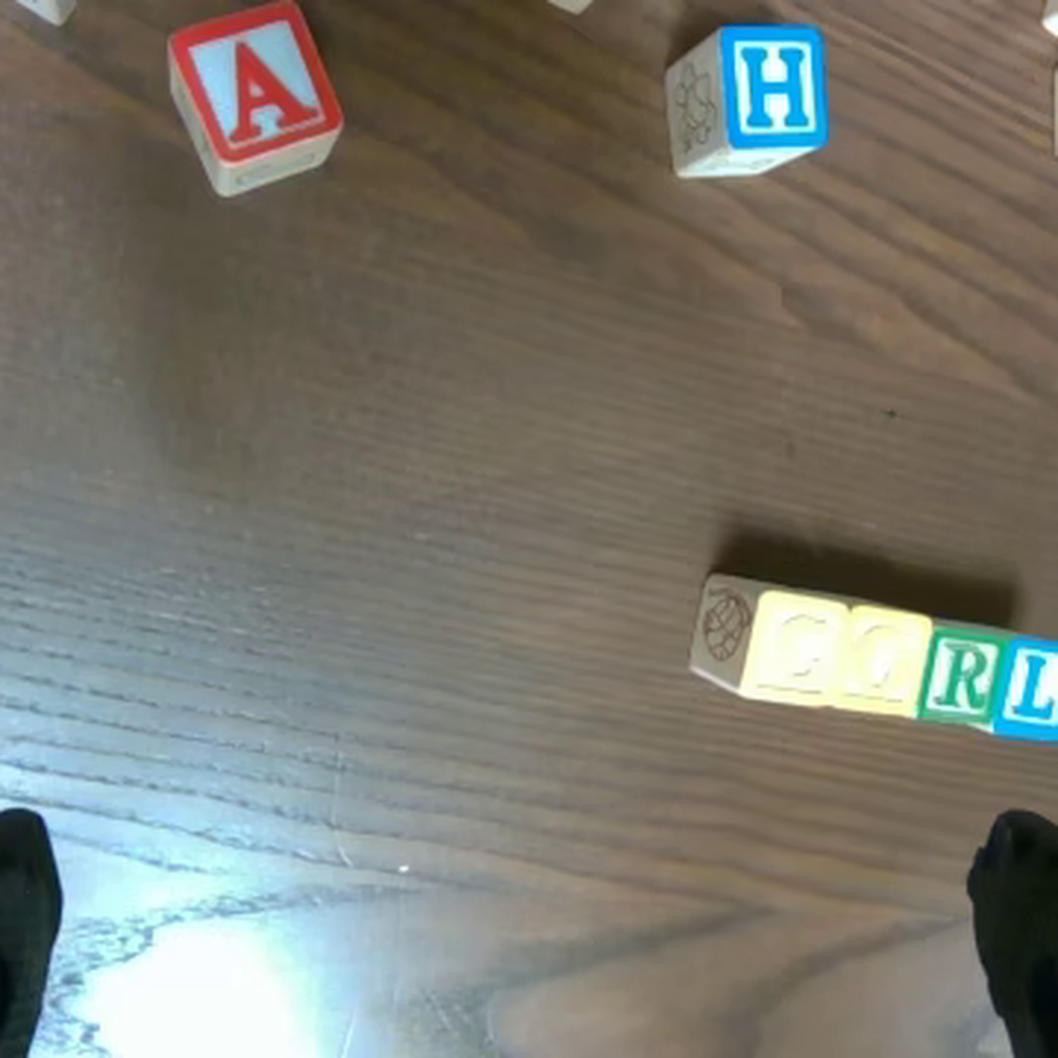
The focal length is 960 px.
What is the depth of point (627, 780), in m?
0.285
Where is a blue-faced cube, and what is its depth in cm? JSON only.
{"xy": [745, 89], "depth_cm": 24.0}
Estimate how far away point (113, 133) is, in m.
0.225
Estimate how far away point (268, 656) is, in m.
0.249
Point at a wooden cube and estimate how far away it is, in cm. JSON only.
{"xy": [254, 98], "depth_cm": 20.5}
